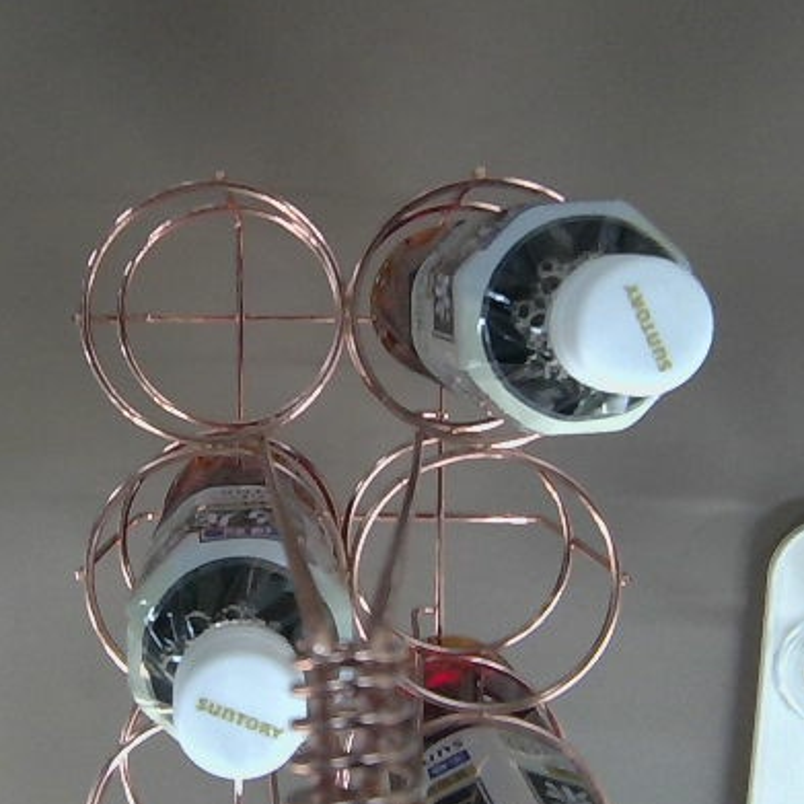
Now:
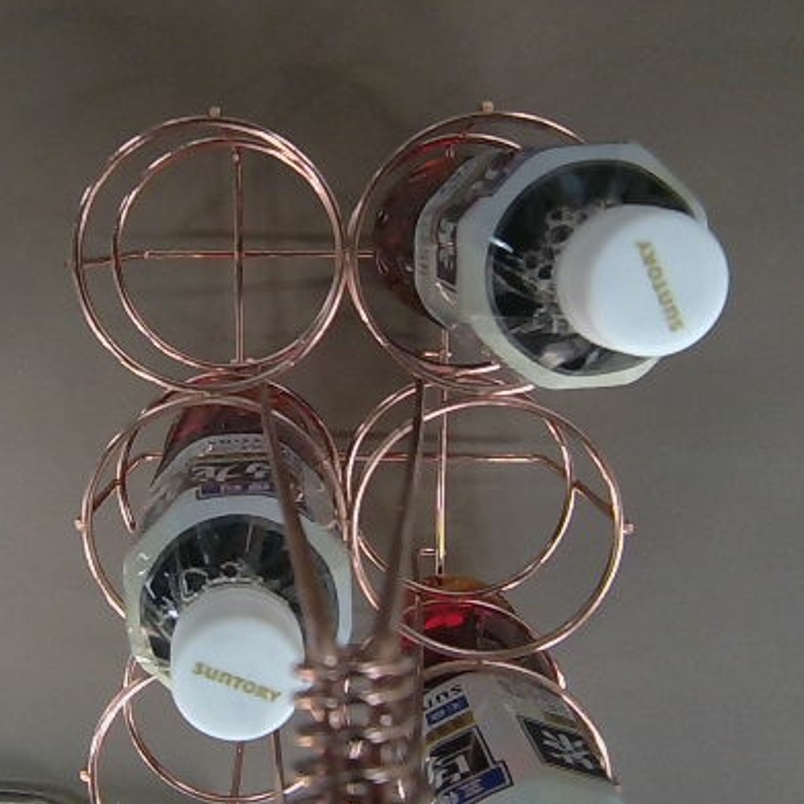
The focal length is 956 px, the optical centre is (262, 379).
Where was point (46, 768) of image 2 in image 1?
out of view
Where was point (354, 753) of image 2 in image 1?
moved
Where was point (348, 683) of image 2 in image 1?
moved
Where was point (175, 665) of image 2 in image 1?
moved
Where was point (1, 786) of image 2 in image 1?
out of view
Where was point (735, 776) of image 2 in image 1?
out of view
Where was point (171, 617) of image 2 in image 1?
on the gripper
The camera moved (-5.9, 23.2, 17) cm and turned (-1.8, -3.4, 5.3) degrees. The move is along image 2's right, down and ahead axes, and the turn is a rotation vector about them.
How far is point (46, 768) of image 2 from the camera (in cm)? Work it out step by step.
In image 1: out of view, so can't triangulate
Depth by eye ≈ 47.8 cm
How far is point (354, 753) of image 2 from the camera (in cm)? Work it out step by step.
In image 1: it moved, so can't triangulate
Depth by eye ≈ 15.7 cm
